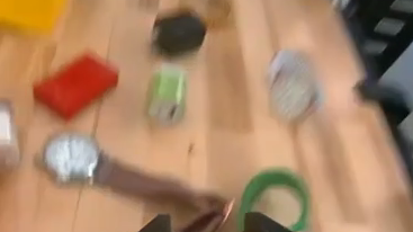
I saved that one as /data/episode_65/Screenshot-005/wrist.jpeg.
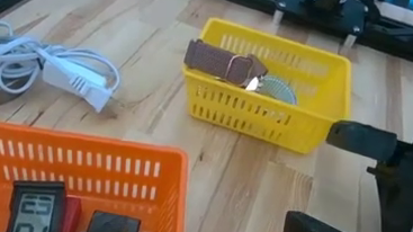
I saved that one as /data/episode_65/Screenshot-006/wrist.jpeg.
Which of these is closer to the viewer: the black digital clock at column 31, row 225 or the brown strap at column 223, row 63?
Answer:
the black digital clock
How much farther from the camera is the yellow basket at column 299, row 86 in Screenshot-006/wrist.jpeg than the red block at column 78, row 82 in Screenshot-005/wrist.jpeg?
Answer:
126 mm
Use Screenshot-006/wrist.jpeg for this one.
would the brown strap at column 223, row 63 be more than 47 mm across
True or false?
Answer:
false
